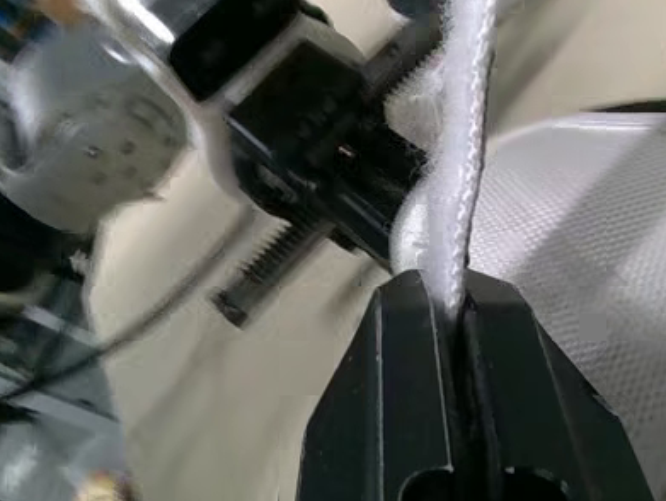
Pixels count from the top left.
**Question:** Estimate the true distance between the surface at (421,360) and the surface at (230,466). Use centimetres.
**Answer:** They're about 21.5 centimetres apart.

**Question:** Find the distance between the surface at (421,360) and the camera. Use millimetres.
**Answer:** Approximately 69 millimetres.

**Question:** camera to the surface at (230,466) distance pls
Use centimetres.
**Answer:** It's about 26.5 centimetres away.

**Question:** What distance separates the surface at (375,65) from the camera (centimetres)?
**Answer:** Somewhere near 18.7 centimetres.

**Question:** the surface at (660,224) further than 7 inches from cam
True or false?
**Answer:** False.

